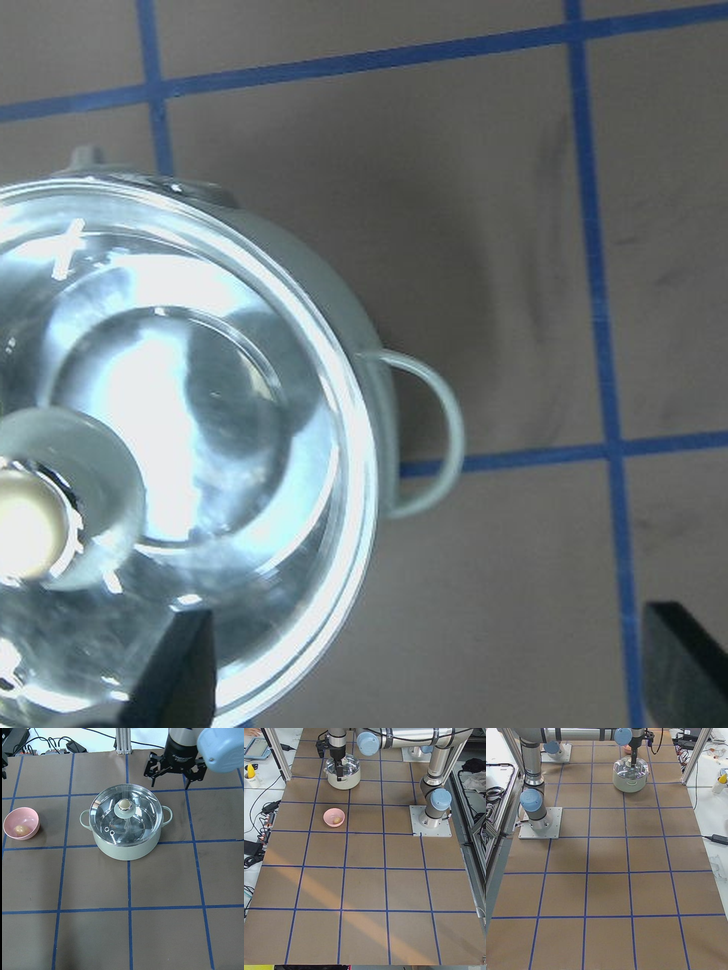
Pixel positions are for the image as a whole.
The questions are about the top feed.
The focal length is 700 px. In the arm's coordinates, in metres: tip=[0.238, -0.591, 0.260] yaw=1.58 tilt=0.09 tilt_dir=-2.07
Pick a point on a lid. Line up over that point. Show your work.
Lid: pixel (215, 378)
Going straight down, the gripper lands at: (426, 439)
Gap right in the picture ~ -0.112 m
Gap up in the picture ~ 0.041 m
Picture right, in the arm's axes = (cos(yaw), sin(yaw)) = (cos(1.58), sin(1.58)) = (-0.009, 1.000)
Picture up, in the arm's axes = (-sin(yaw), cos(yaw)) = (-1.000, -0.009)
Move = gap right * picture right + gap up * picture up = -0.112 * (-0.009, 1.000) + 0.041 * (-1.000, -0.009) = (-0.040, -0.112) m
Target = tip + move = (0.238, -0.591) + (-0.040, -0.112) = (0.198, -0.703) m
Distance to move = sqrt((-0.040)**2 + (-0.112)**2) = 0.119 m
Lined up before moving (within 0.02 m)? 0.119 >= 0.02, so no
